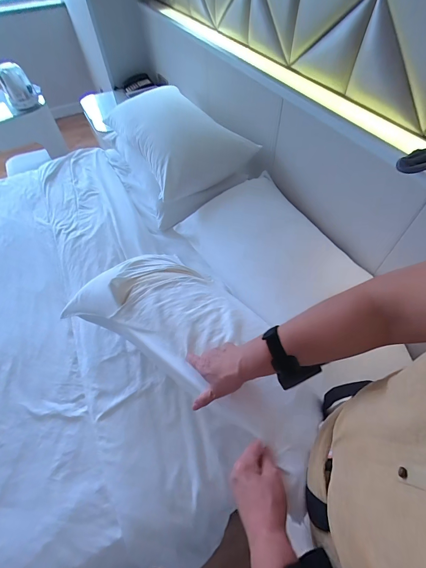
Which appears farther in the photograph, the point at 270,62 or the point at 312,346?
the point at 270,62

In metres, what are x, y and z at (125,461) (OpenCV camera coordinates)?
(-0.223, 0.454, 0.699)

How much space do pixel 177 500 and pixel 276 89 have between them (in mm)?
1322

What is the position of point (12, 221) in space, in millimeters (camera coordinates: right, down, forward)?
(-980, -307, 1338)

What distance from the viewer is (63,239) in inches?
47.80

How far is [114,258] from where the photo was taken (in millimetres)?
1110

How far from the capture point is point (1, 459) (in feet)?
2.44

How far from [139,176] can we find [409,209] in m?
1.20

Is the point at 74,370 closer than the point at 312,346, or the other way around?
the point at 312,346

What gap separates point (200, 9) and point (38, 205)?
1.43m

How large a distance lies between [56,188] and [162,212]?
0.70 meters

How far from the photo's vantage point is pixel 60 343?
0.95 meters

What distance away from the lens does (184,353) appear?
57.5cm

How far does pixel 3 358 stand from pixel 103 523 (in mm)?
593

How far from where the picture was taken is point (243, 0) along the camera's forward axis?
1282mm

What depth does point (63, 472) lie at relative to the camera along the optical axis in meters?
0.72

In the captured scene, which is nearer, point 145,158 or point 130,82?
point 145,158

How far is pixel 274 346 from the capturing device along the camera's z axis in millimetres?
403

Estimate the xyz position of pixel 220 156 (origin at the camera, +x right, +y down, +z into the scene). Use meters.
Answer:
(0.032, -0.583, 1.249)

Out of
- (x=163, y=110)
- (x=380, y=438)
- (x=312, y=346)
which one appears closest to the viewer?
(x=380, y=438)

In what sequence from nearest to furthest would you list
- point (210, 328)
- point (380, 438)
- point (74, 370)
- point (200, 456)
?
point (380, 438)
point (210, 328)
point (200, 456)
point (74, 370)

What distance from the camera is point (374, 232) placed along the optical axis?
83.7cm

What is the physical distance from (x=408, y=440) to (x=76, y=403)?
86.1 cm
